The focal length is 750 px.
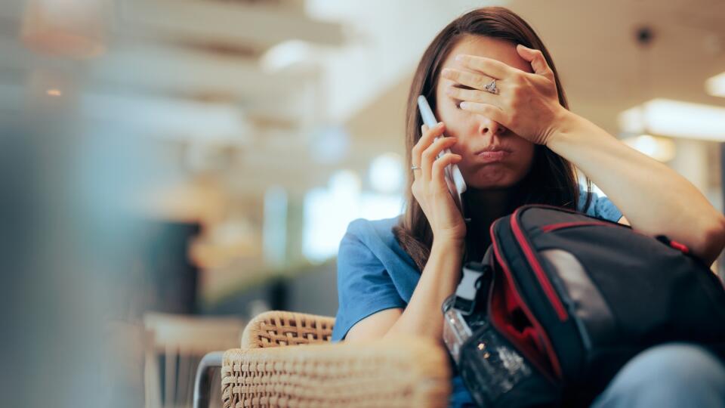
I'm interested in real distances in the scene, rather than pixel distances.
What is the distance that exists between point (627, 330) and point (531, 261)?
0.37ft

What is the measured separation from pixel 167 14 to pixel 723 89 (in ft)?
16.0

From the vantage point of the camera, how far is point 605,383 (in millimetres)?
704

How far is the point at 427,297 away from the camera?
0.93m

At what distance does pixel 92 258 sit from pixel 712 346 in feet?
2.14

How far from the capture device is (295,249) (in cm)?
1138

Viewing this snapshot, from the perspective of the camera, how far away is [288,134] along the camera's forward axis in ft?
32.9

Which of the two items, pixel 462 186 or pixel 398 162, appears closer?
pixel 462 186

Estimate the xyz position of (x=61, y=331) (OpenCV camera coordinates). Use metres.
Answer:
(-0.31, 0.13, 0.77)

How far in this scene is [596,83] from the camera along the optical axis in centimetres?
650

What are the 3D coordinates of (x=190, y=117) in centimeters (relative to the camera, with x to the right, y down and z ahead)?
(-194, -97, 842)

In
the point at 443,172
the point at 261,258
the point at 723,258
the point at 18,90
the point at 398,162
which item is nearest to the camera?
the point at 443,172

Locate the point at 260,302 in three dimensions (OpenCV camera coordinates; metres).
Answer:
(-1.12, 1.08, 8.16)

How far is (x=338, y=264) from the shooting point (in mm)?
1167

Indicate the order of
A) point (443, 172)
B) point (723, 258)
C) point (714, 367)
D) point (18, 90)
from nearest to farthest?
point (714, 367) < point (443, 172) < point (18, 90) < point (723, 258)

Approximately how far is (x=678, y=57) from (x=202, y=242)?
27.1 ft

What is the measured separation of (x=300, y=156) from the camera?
1029 cm

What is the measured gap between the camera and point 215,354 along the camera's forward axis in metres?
1.13

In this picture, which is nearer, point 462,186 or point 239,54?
point 462,186

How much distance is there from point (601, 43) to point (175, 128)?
4.94 meters

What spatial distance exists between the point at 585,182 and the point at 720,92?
6.28 m

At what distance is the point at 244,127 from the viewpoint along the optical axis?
867cm

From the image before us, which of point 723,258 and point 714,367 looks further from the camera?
point 723,258
